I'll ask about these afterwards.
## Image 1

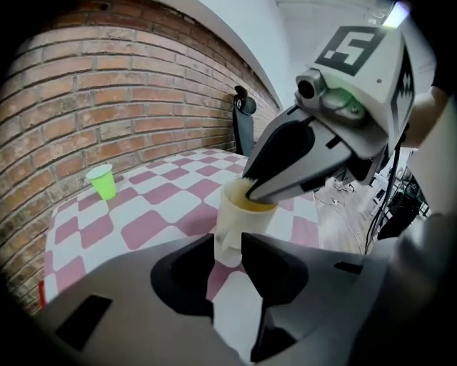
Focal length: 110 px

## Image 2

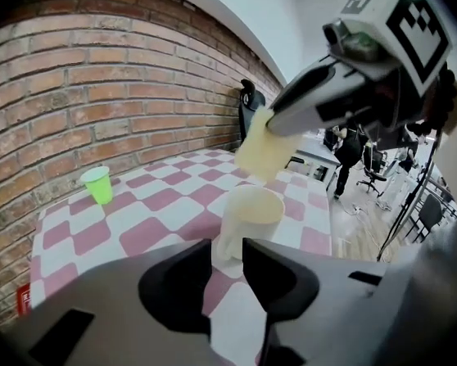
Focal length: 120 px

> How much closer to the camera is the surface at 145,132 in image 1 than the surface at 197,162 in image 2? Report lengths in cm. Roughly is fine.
17 cm
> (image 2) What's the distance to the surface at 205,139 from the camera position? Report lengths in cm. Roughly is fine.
66 cm
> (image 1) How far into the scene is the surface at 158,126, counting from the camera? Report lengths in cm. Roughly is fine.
38 cm
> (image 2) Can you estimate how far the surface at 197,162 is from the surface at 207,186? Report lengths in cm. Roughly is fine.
19 cm
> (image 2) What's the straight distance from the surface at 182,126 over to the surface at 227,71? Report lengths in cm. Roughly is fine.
45 cm
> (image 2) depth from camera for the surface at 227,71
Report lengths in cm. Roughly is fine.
58 cm
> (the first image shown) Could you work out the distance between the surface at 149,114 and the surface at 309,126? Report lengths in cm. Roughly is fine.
50 cm
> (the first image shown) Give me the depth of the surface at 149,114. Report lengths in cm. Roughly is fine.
32 cm
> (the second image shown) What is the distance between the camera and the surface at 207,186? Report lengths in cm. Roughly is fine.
36 cm
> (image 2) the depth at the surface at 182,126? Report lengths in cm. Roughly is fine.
51 cm
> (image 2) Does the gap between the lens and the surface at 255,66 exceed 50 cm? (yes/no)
yes
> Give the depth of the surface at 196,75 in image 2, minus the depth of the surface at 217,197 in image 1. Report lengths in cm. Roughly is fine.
18 cm
